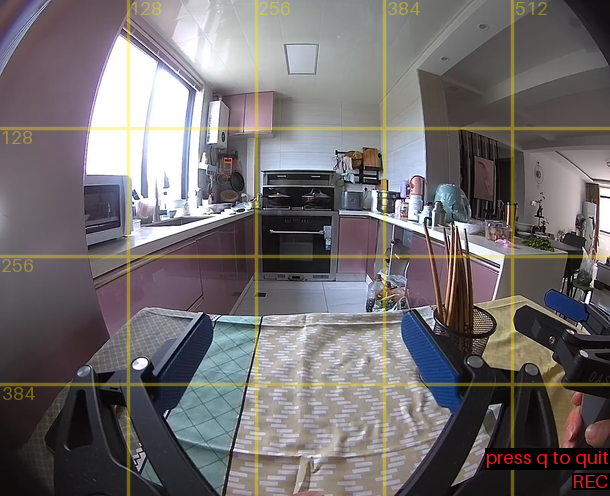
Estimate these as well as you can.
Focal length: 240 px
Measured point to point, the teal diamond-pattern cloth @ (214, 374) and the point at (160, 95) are 7.2 ft apart.
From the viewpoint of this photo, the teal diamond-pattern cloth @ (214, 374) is 0.9 ft away.
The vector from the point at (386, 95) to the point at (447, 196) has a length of 5.6 ft.
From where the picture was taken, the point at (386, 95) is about 7.7 ft away.
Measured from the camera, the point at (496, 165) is 9.6 ft away.
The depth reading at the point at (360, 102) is 8.8 ft.
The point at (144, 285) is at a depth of 2.2 ft.
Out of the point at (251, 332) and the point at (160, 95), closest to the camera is the point at (251, 332).
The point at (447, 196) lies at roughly 5.1 ft from the camera.
